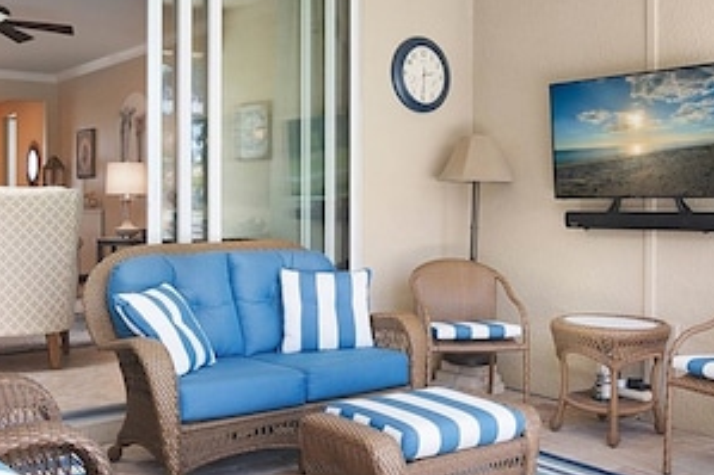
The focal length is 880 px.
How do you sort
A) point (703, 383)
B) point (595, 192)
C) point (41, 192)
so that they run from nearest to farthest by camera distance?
point (703, 383) → point (595, 192) → point (41, 192)

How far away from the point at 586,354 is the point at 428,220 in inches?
63.1

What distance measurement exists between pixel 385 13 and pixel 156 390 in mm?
2822

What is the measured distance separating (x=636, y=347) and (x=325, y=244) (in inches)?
75.0

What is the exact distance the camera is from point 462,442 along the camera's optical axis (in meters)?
2.99

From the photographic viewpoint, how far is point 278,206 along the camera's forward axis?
16.3 ft

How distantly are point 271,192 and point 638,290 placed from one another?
2.09 m

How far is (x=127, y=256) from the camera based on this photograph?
396 centimetres

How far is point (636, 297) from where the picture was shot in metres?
4.68

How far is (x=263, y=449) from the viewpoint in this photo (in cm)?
376

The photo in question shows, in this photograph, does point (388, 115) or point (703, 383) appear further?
point (388, 115)

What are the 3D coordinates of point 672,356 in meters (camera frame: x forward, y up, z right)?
(3.76, -0.52, 1.38)

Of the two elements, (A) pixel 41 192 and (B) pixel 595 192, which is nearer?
(B) pixel 595 192

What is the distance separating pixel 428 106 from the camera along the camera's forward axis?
543cm

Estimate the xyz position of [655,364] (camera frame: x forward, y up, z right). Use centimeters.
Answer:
(434, -64, 151)

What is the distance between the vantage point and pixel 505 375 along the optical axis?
5.45 metres

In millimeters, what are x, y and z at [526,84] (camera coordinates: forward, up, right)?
(5277, 937, 1043)

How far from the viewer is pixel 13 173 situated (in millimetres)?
12188

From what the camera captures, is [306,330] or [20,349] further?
[20,349]

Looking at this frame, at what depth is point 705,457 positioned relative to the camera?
3.91 metres

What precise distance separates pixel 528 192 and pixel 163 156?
2.18 m

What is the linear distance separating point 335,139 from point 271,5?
836 millimetres

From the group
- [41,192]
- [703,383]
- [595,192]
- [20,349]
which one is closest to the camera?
[703,383]
